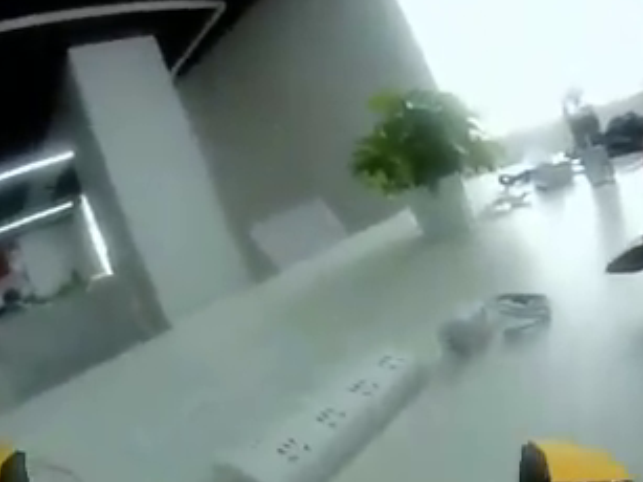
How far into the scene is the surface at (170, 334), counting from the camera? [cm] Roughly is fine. 103
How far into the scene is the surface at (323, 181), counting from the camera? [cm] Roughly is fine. 305
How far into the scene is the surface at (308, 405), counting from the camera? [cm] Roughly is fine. 37
